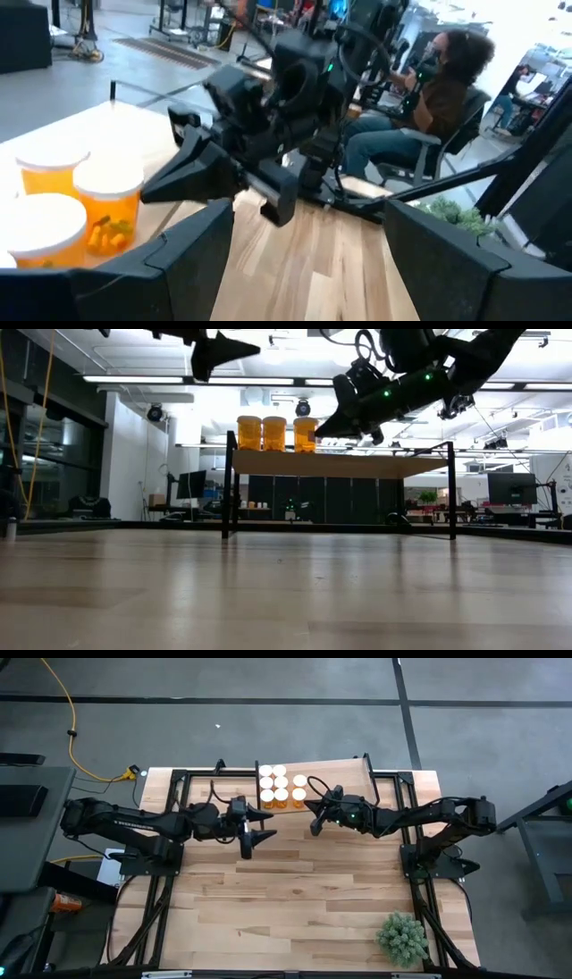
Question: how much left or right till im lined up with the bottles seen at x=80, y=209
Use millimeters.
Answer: Left: 139 millimeters.

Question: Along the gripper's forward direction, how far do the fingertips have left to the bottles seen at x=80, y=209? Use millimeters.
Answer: 60 millimeters.

